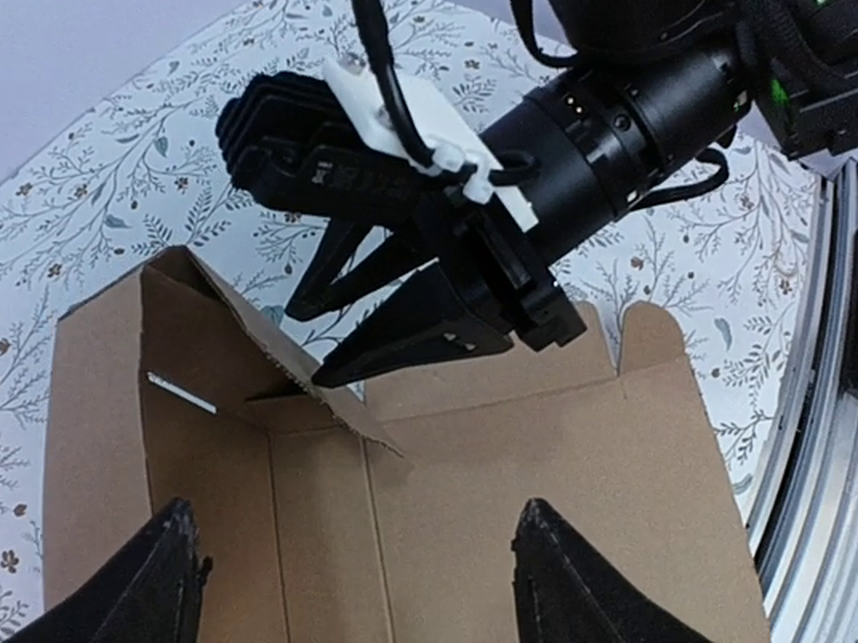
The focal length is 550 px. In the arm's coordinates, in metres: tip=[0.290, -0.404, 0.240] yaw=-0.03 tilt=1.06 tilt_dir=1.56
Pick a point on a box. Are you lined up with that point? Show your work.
Box: pixel (357, 522)
Spot straight below the gripper: (372, 574)
Error right in the picture: about -0.009 m
Error up in the picture: about 0.033 m
Picture right, in the arm's axes = (cos(yaw), sin(yaw)) = (cos(-0.03), sin(-0.03)) = (1.000, -0.030)
Picture up, in the arm's axes = (-sin(yaw), cos(yaw)) = (0.030, 1.000)
Move = error right * picture right + error up * picture up = -0.009 * (1.000, -0.030) + 0.033 * (0.030, 1.000) = (-0.008, 0.033) m
New position = tip + move = (0.290, -0.404) + (-0.008, 0.033) = (0.282, -0.371) m
Distance to move = sqrt((-0.008)^2 + 0.033^2) = 0.034 m
Lined up (within 0.02 m)? 0.034 >= 0.02, so no
